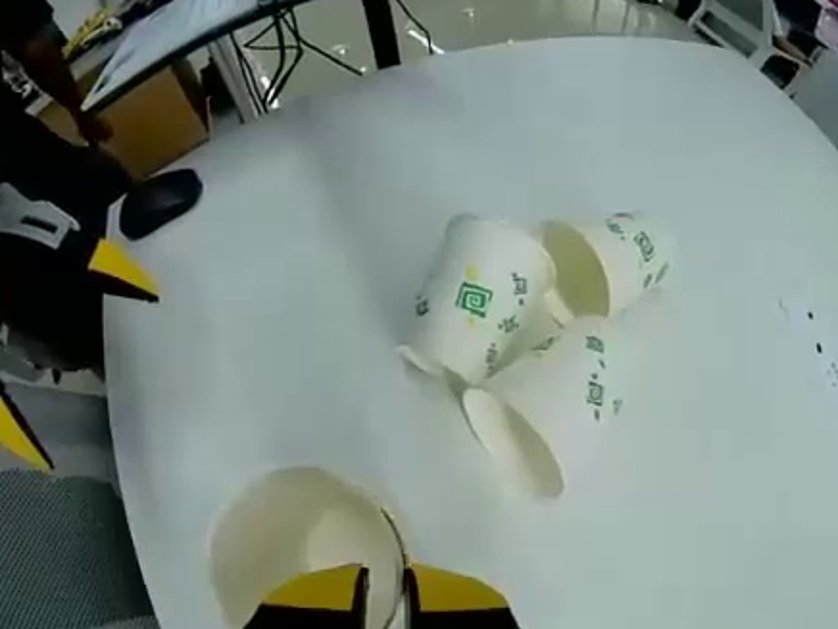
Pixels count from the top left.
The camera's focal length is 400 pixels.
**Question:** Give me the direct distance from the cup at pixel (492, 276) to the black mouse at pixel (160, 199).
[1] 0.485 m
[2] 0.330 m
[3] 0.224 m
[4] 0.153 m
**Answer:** [2] 0.330 m

